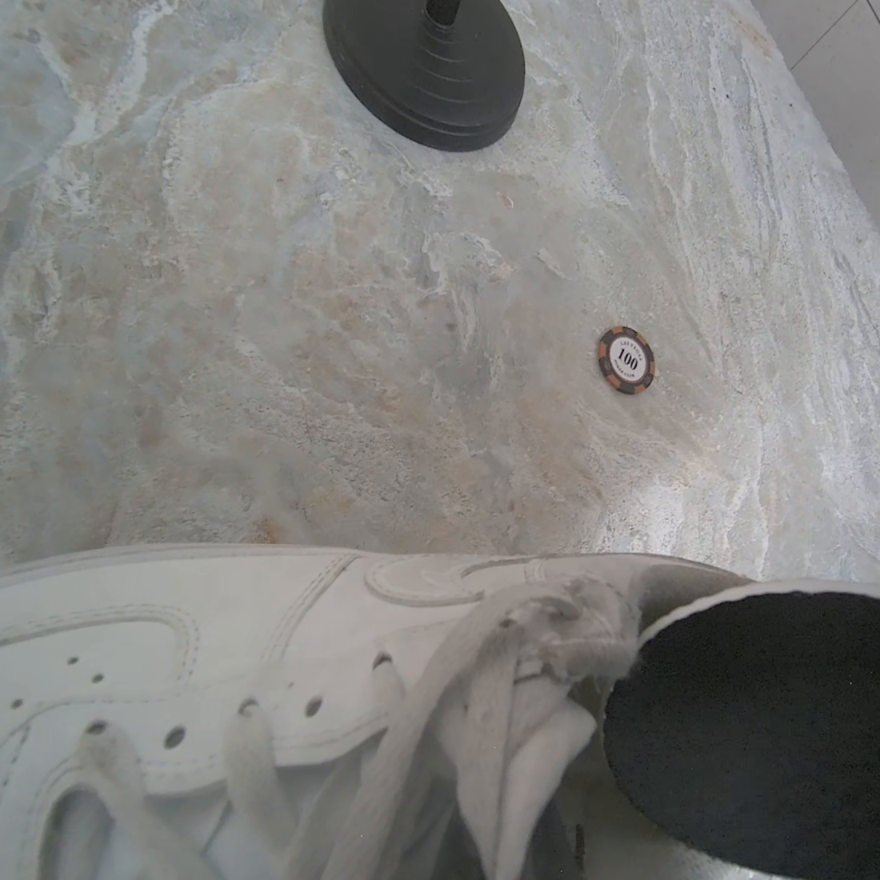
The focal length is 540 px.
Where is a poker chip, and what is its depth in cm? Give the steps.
Pixel: (624, 352)
Edge pixels: (623, 326), (629, 393)
Span in pixels = sqrt((629 - 623)**2 + (393 - 326)**2) = 67 px
Actual span ~ 3.9 cm
Depth = focal length * actual span / span in pixels = 540 * 3.9 / 67 = 31.4 cm
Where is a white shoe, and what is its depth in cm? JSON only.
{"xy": [0, 729], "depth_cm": 10.9}
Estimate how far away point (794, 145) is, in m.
0.440
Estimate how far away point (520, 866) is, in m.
0.070
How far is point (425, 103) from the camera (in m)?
0.281
